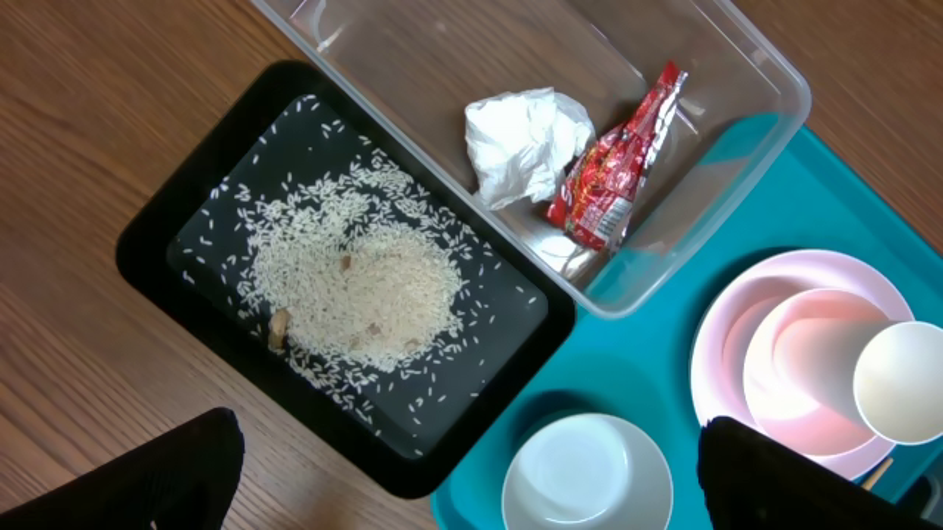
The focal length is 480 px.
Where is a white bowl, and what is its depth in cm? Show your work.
Position in the image: (587, 480)
Edge pixels: (509, 471), (669, 471)
Span in the image = 669 - 509 = 160 px
Real span ≈ 11.7 cm
Distance from the camera = focal length * real span / span in the image = 480 * 11.7 / 160 = 35.1 cm
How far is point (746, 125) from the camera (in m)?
0.326
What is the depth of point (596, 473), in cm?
37.1
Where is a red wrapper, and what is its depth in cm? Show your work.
Position in the image: (591, 206)
Edge pixels: (576, 240), (674, 66)
Span in the image = sqrt((674 - 576)^2 + (240 - 66)^2) = 200 px
Real span ≈ 13.5 cm
Distance from the camera = focal length * real span / span in the image = 480 * 13.5 / 200 = 32.4 cm
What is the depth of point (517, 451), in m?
0.340
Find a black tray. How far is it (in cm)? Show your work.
Position in the image: (407, 457)
Edge pixels: (194, 151), (497, 413)
Span in the image = sqrt((497 - 194)^2 + (413 - 151)^2) = 401 px
Real span ≈ 27.6 cm
Distance from the camera = focal length * real span / span in the image = 480 * 27.6 / 401 = 33.0 cm
